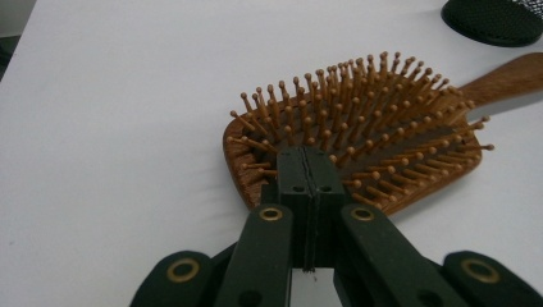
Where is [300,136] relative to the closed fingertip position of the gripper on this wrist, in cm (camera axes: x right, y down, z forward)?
(0.3, -1.5, 0.8)

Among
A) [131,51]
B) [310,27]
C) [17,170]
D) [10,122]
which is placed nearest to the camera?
[17,170]

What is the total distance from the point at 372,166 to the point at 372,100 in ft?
0.115

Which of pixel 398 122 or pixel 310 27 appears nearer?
pixel 398 122

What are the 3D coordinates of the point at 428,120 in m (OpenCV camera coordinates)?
(0.069, -0.015, 0.123)

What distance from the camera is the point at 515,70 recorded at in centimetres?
19.5

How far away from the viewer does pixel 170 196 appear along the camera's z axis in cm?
14.1

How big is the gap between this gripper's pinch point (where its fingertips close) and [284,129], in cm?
1.9

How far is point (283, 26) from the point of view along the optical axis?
0.244 meters

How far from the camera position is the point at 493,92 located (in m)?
0.184

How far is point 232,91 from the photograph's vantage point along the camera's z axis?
190 millimetres

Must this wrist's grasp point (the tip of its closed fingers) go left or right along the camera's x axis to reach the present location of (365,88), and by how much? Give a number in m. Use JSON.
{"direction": "right", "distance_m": 0.034}

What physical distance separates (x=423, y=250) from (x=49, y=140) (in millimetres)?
209

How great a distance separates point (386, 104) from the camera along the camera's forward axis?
0.128 meters

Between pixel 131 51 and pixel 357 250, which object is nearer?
pixel 357 250

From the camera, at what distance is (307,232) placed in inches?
2.88

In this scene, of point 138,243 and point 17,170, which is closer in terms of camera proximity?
point 138,243

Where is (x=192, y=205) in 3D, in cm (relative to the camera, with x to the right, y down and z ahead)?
(-3.9, 2.6, 13.8)

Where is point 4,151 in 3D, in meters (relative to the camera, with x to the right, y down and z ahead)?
(-0.150, -0.001, 0.155)

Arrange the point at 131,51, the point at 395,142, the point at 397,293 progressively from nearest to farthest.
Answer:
the point at 397,293, the point at 395,142, the point at 131,51

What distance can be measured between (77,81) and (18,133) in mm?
51

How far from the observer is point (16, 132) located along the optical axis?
163mm

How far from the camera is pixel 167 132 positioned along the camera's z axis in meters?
0.166

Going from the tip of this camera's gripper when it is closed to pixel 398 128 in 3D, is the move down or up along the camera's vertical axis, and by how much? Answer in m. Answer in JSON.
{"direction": "up", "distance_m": 0.018}

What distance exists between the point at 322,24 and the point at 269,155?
0.586ft

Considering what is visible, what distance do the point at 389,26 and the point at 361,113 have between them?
0.172 m

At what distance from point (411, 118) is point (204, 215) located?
0.108 meters
